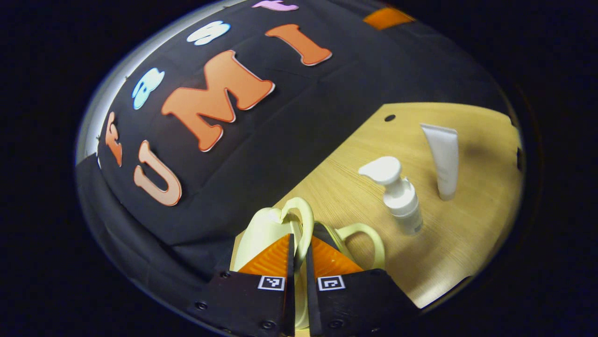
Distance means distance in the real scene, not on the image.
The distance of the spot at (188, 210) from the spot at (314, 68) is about 95.1 cm.
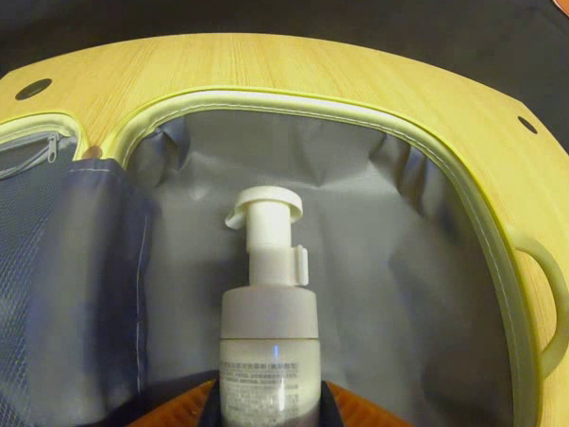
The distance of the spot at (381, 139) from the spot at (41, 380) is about 24.3 cm.
